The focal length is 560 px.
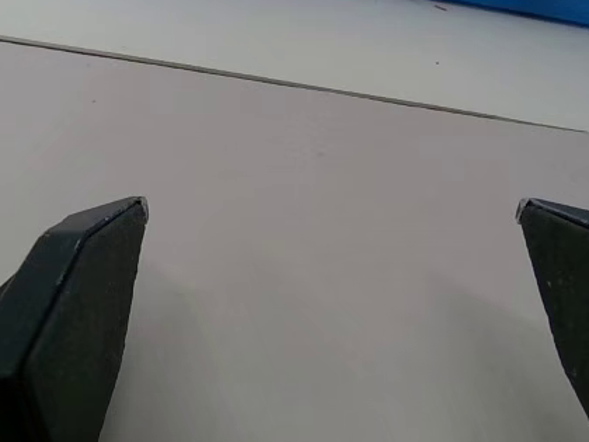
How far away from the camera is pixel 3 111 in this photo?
0.16 metres

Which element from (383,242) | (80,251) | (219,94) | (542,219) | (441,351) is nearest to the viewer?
(80,251)

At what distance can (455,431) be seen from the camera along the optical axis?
0.10 m

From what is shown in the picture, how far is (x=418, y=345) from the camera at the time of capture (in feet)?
0.38

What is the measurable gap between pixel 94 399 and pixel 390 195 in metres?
0.10

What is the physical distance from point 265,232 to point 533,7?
0.24 meters

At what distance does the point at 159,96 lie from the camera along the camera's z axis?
6.84 inches

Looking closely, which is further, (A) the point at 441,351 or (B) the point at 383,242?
(B) the point at 383,242

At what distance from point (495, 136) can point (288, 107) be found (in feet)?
0.23

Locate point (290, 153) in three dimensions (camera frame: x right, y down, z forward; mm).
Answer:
(-1, -20, 162)

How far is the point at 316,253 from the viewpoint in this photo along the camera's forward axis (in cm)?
13.2

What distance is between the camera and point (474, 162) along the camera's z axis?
0.573 ft

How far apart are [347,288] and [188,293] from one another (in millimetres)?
35

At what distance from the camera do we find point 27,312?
62 millimetres

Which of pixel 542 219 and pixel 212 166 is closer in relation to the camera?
pixel 542 219

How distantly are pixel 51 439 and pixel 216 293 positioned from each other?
5.7 centimetres

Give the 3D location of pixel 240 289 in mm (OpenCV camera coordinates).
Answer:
(-12, 15, 120)

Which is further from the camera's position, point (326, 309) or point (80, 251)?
point (326, 309)

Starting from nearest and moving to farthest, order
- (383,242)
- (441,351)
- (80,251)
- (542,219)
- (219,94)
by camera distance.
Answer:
1. (80,251)
2. (542,219)
3. (441,351)
4. (383,242)
5. (219,94)

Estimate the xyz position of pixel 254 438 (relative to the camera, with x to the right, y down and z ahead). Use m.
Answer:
(-0.007, 0.038, 0.098)

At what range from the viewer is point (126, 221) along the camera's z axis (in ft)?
0.29

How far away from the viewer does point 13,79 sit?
0.17 metres

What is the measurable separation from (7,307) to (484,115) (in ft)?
0.57
